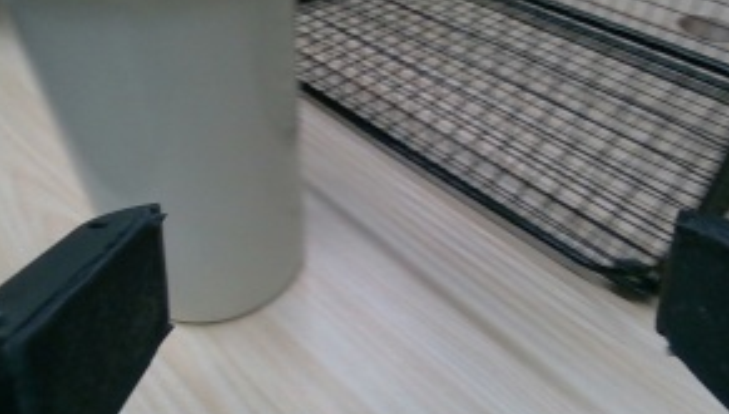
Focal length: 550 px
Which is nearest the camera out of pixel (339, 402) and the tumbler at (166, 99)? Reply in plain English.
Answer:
Between pixel (339, 402) and the tumbler at (166, 99), the lens is nearest to the tumbler at (166, 99).
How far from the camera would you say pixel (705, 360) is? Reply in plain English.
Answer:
Pixel (705, 360) is at a depth of 0.083 metres.
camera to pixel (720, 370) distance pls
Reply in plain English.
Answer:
Looking through the camera, pixel (720, 370) is about 0.080 metres away.
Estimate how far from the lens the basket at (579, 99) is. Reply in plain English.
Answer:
Seen from the camera, the basket at (579, 99) lies at a depth of 0.337 metres.
